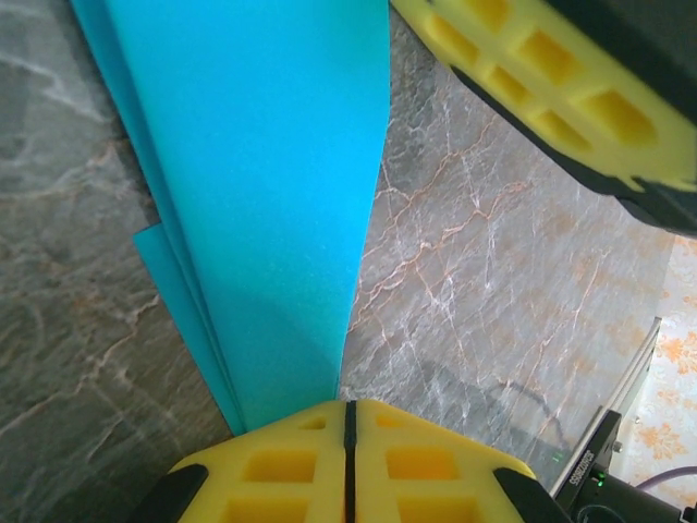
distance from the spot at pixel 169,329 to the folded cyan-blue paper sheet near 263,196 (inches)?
1
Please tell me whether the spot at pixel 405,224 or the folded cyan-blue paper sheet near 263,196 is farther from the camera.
spot at pixel 405,224
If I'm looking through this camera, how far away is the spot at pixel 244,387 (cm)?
7
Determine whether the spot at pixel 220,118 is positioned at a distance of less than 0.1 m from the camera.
yes
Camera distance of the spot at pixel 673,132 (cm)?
4
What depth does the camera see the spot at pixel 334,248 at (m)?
0.08
